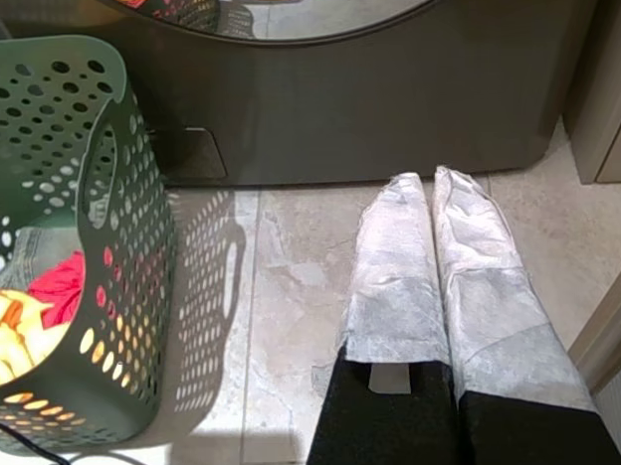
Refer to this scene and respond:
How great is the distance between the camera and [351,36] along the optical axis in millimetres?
674

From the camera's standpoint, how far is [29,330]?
74.1 centimetres

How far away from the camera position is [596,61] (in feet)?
2.56

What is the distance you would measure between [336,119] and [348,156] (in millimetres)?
79

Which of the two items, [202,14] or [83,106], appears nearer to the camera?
[202,14]

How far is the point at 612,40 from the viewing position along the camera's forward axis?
72.5 centimetres

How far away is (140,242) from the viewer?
0.72m

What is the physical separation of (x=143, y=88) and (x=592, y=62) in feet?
1.83

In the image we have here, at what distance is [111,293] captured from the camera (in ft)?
2.08

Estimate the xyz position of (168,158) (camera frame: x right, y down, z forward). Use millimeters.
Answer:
(-187, -102, 896)

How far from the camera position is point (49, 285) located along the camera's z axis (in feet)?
2.58

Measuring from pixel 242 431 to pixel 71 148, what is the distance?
1.345 feet

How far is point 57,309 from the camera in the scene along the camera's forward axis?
0.76m

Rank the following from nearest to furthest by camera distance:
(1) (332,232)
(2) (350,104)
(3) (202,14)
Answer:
1. (3) (202,14)
2. (2) (350,104)
3. (1) (332,232)

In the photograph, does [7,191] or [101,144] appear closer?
[101,144]

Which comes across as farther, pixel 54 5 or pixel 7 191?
pixel 7 191

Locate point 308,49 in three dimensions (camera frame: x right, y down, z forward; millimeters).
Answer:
(1, -200, 699)

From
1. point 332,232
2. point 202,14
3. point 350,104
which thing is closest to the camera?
point 202,14

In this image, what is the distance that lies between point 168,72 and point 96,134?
0.17 meters

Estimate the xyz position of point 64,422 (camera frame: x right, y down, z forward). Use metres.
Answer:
(-0.236, 0.185, 0.660)

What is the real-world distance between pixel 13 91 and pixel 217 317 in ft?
1.19

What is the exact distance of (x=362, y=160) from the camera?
87.4cm

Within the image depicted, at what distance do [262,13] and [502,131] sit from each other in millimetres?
358
